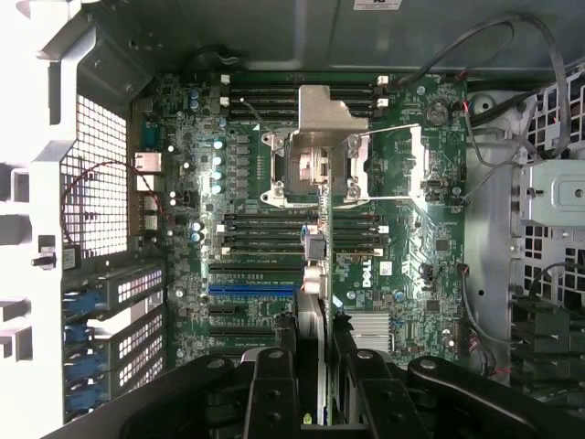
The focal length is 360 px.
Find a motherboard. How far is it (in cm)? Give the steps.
Location: (239, 235)
Endpoints: (144, 219), (462, 219)
Size in pixels = 462 - 144 = 318 px
True size ~ 29.7 cm
Distance = focal length * true size / size in pixels = 360 * 29.7 / 318 = 33.6 cm
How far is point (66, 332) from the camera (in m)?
0.22
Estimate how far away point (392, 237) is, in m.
0.34
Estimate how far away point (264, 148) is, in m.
0.34
